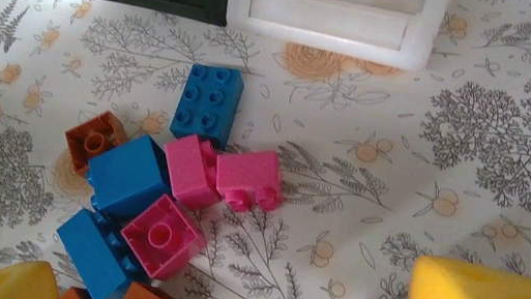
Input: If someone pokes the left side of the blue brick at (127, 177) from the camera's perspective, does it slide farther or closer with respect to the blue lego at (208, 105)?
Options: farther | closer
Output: closer
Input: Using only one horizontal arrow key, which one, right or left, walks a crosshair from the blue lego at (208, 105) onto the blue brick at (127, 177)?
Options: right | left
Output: left
